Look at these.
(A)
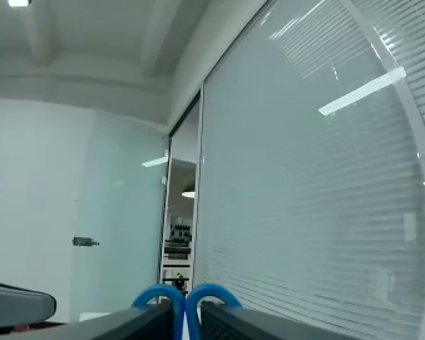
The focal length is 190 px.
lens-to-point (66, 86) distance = 7.1 feet
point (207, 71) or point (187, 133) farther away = point (187, 133)
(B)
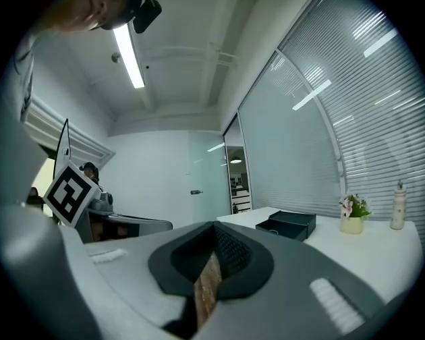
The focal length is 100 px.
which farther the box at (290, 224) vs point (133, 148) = point (133, 148)
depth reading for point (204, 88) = 7.1 feet
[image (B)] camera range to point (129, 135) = 7.0 feet
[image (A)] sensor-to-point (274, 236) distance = 2.2 feet
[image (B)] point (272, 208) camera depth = 3.2 feet
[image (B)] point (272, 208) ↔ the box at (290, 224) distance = 2.0 feet
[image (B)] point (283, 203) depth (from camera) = 2.9 feet
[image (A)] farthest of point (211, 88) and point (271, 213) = point (211, 88)
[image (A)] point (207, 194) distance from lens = 3.9 feet
